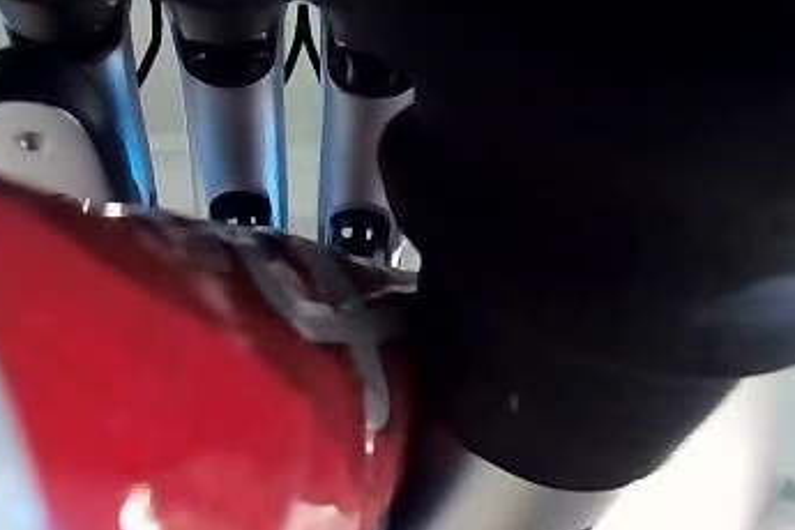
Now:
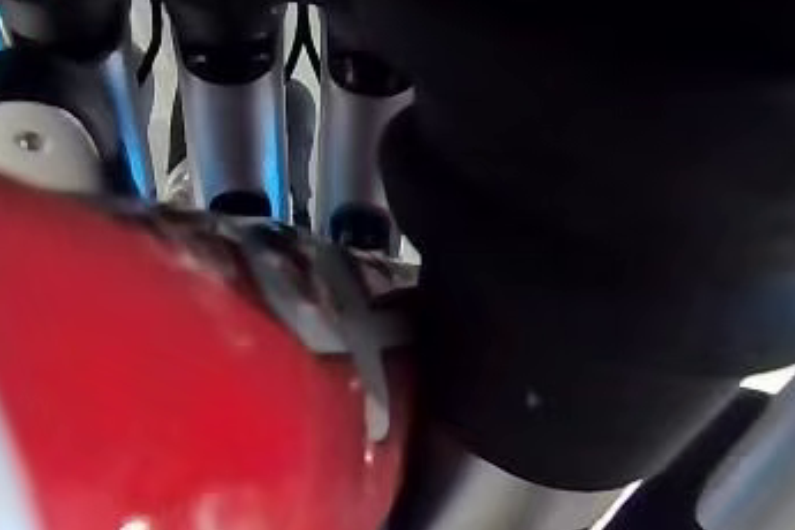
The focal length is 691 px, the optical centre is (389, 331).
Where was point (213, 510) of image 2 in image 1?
moved
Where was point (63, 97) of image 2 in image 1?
on the gripper
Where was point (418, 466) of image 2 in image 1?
on the gripper
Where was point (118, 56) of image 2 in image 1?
on the gripper
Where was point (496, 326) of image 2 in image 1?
on the gripper
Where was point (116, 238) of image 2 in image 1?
on the gripper
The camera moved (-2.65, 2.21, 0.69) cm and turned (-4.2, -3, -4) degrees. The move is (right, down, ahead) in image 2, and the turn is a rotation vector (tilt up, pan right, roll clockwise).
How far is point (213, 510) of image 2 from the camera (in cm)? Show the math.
Match in image 1: it moved, so can't triangulate
Estimated depth: about 6.6 cm
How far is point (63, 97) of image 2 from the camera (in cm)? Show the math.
Match in image 1: it moves with the camera, so can't triangulate
Estimated depth: about 9.3 cm
